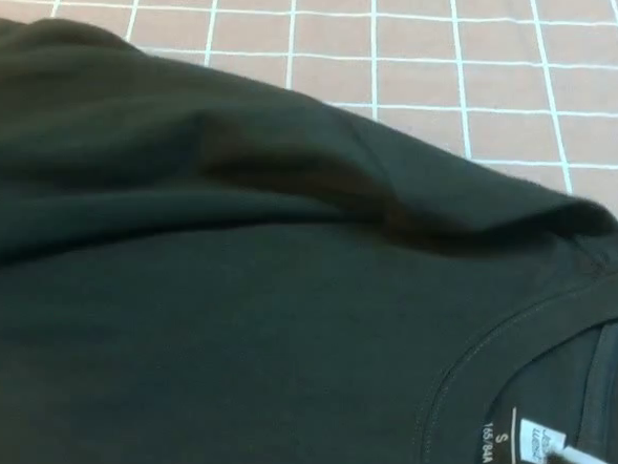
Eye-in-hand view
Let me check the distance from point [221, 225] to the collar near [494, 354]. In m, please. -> 0.142 meters
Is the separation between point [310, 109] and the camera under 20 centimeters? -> nope
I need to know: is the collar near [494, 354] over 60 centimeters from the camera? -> nope
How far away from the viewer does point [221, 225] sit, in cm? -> 46.2 centimeters
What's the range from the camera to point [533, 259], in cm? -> 45.5 centimeters
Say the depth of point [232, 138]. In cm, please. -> 48.0 centimeters
